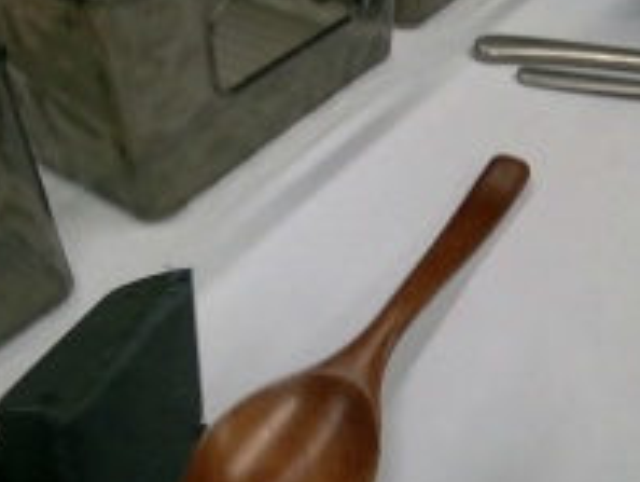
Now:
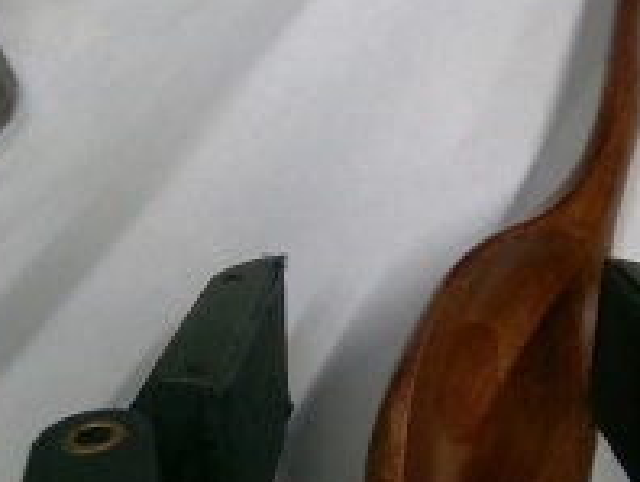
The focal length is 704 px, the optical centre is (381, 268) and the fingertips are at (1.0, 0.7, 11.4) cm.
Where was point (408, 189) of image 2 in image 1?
[294, 350]
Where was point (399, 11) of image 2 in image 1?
[315, 247]
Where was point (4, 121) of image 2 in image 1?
[61, 302]
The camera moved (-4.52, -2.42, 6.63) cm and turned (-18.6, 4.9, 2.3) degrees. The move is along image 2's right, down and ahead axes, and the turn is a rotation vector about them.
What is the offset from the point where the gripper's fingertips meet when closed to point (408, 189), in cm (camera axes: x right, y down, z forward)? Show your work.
Same point in image 1: (294, 350)
Lens distortion: small
Corrected for the turn = (294, 350) rotated by (18.6, -4.9, -2.3) degrees = (229, 123)
Shift in x = 229 - 408 = -179 px
Pixels from centre = 229 - 381 = -152 px
Depth = (focal length * move right - pixels from centre * move ahead) / shift = (704 * (-4.52) - (-152) * 6.63) / (-179) = (-3182.08 - (-1007.76)) / (-179) = -2174.32 / (-179) = 12.1 cm
Right of the camera = (x - centre x) * depth / focal length = (408 - 381) * 12.1 / 704 = 0.5 cm
Down from the camera = (y - centre y) * depth / focal length = (189 - 268) * 12.1 / 704 = -1.4 cm
Offset = (right, down, depth) - fingertips = (0.5, -1.4, 12.1) - (1.0, 0.7, 11.4) = (-0.5, -2.1, 0.7) cm
Would closing now pinch that exact spot? maybe
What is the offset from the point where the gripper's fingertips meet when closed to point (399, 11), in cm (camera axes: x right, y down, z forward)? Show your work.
Same point in image 1: (315, 247)
Lens distortion: small
Corrected for the turn = (315, 247) rotated by (18.6, -4.9, -2.3) degrees = (241, 10)
Shift in x = 241 - 399 = -158 px
Pixels from centre = 241 - 381 = -140 px
Depth = (focal length * move right - pixels from centre * move ahead) / shift = (704 * (-4.52) - (-140) * 6.63) / (-158) = (-3182.08 - (-928.2)) / (-158) = -2253.88 / (-158) = 14.3 cm
Right of the camera = (x - centre x) * depth / focal length = (399 - 381) * 14.3 / 704 = 0.4 cm
Down from the camera = (y - centre y) * depth / focal length = (11 - 268) * 14.3 / 704 = -5.2 cm
Offset = (right, down, depth) - fingertips = (0.4, -5.2, 14.3) - (1.0, 0.7, 11.4) = (-0.6, -5.9, 2.9) cm
Would closing now pinch that exact spot? no
